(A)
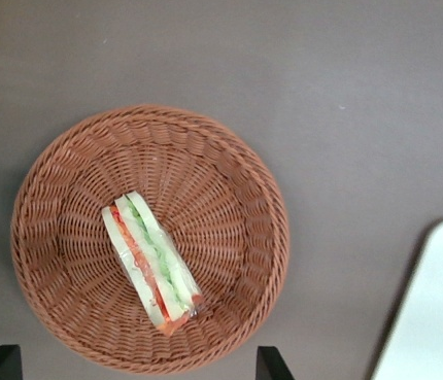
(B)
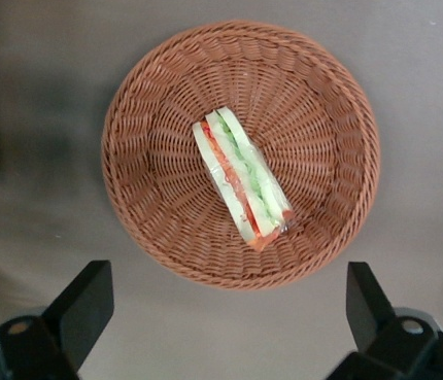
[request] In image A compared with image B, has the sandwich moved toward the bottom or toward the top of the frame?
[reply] Toward the bottom
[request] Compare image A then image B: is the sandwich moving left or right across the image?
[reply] Right
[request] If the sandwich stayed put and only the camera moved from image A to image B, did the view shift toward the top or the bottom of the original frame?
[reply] The bottom
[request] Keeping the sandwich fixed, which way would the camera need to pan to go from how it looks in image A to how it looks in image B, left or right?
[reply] Left
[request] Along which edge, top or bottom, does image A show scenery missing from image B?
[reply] Top
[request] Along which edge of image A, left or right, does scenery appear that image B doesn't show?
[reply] Right
